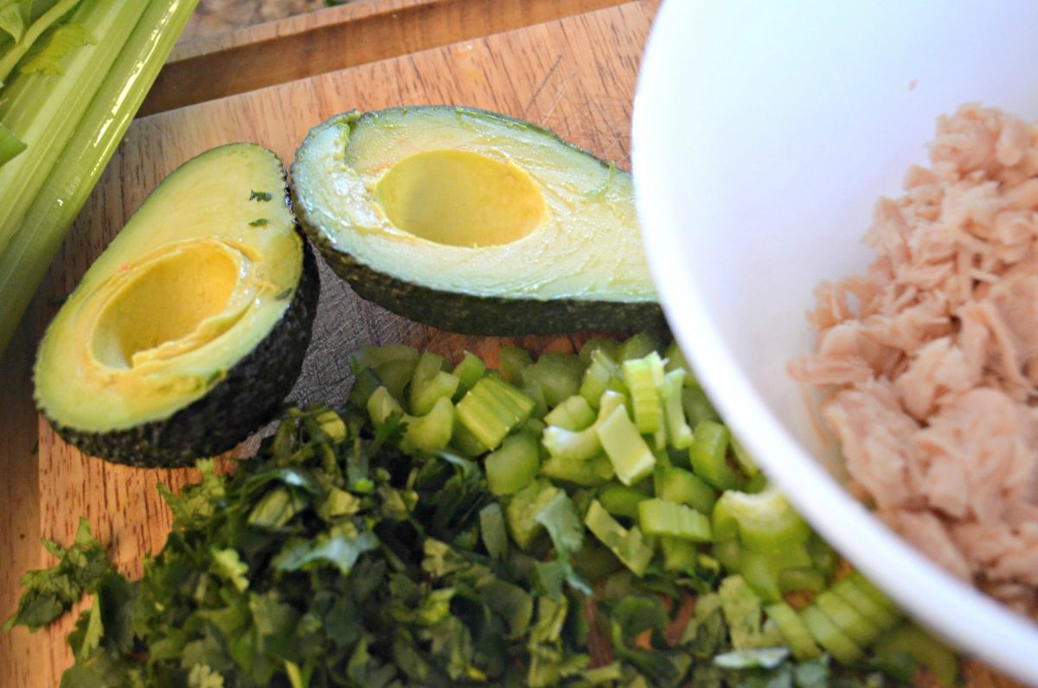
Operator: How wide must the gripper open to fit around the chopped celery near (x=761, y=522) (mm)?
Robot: 13
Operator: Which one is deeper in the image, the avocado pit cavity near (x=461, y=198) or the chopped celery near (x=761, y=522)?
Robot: avocado pit cavity
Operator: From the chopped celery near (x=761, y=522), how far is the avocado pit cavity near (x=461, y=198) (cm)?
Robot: 10.8
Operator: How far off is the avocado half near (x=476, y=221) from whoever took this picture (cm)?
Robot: 29.7
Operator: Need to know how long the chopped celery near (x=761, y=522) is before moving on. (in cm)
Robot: 2.0
